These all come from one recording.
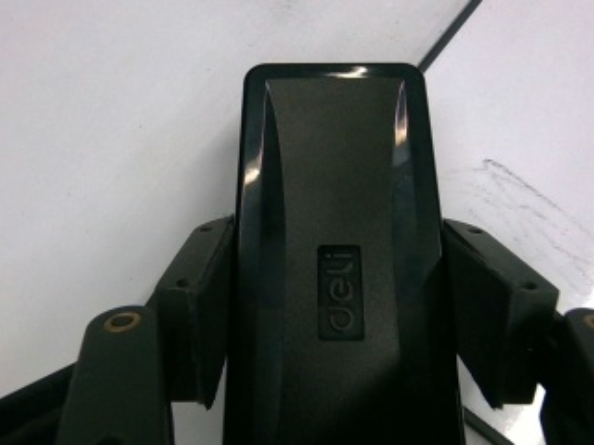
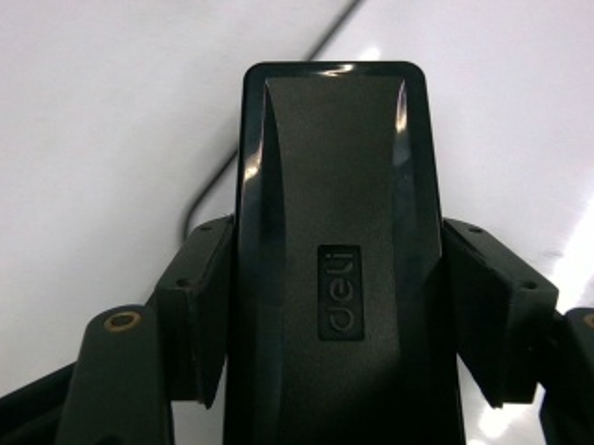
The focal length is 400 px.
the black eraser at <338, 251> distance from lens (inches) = 3.2
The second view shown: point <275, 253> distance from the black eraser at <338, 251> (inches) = 0.5
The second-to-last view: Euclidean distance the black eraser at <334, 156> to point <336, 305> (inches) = 1.3
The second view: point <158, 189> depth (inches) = 5.4
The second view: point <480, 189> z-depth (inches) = 5.0
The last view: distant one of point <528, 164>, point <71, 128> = point <71, 128>
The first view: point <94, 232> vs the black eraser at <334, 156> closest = black eraser at <334, 156>
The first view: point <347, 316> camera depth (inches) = 3.0
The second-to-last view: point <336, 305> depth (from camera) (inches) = 3.0
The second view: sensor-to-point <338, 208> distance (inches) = 3.3
